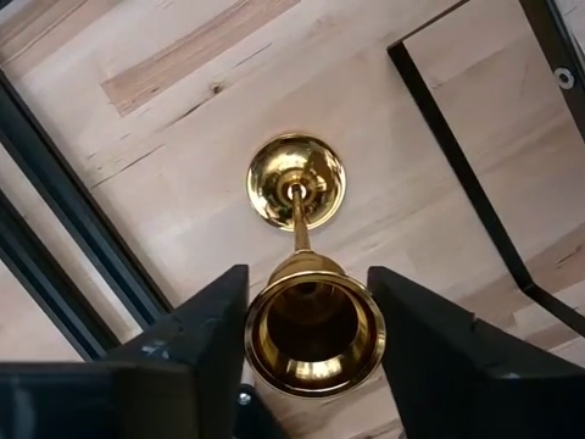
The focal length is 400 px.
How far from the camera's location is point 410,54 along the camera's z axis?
10.11 inches

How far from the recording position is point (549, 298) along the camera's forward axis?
304 mm

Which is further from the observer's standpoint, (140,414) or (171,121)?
(171,121)

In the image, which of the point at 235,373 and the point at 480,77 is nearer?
the point at 235,373

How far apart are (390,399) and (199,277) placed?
0.19 metres

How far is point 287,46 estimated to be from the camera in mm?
254

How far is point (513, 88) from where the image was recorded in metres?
0.26

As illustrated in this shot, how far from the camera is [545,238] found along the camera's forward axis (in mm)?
292

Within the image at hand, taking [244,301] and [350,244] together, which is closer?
[244,301]

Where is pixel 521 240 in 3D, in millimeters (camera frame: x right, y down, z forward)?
(166, 16, 293)

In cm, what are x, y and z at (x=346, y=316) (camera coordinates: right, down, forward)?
(1.4, 2.4, 10.0)

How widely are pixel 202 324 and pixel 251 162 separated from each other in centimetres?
21.1

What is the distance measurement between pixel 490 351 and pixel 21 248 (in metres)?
0.30

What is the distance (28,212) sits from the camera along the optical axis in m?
0.28

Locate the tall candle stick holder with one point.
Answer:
(297, 244)

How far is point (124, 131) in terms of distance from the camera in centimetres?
26.6

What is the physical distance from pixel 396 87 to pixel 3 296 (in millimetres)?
330

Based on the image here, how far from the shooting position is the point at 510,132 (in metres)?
0.27
